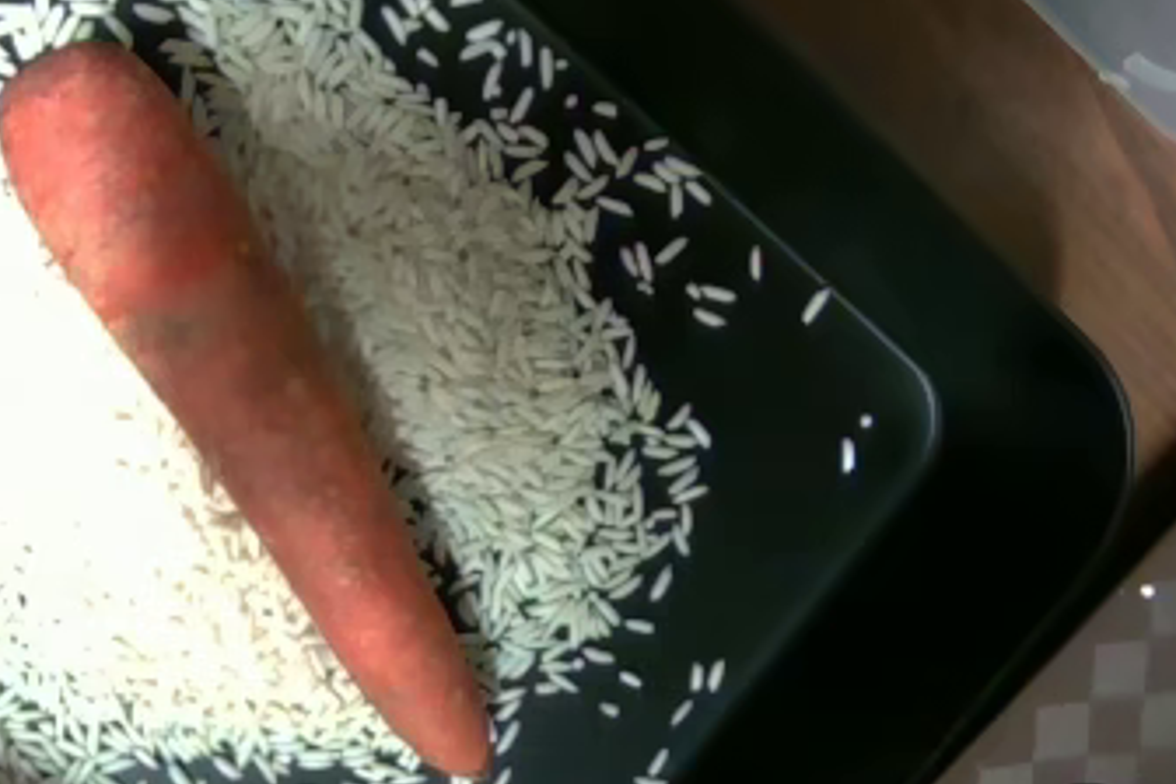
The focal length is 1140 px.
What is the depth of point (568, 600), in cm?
21.0
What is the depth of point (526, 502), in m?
0.205
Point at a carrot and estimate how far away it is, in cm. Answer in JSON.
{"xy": [127, 190], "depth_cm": 15.8}
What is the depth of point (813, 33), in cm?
20.1
